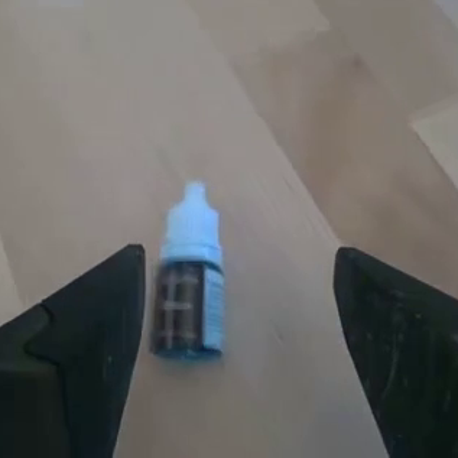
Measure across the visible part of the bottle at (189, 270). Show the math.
Physical size: about 1.7 cm
Endpoints: (158, 270), (221, 270)
Apparent size = 221 - 158 = 63 px
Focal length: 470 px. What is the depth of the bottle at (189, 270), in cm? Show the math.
Depth = focal length * physical size / apparent size = 470 * 1.7 / 63 = 12.7 cm
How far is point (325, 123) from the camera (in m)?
0.165
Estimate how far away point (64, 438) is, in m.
0.062
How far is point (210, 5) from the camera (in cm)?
18.6
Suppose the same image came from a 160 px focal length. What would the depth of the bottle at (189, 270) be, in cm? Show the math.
Depth = focal length * physical size / apparent size = 160 * 1.7 / 63 = 4.3 cm
